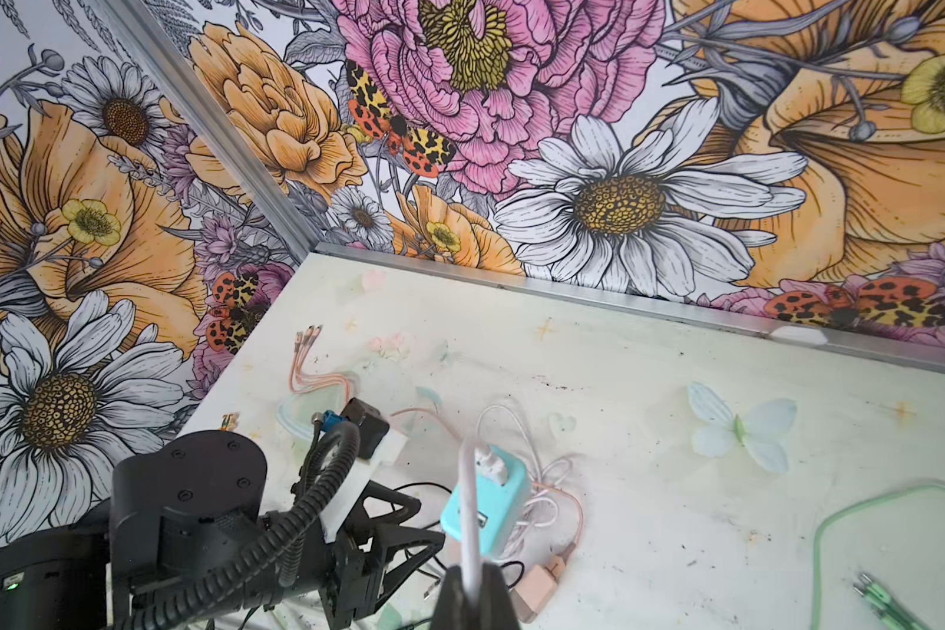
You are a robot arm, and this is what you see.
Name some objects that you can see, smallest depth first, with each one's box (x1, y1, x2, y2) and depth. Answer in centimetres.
1. white cable: [477, 404, 572, 561], 45.9 cm
2. pink cable: [289, 326, 354, 405], 63.8 cm

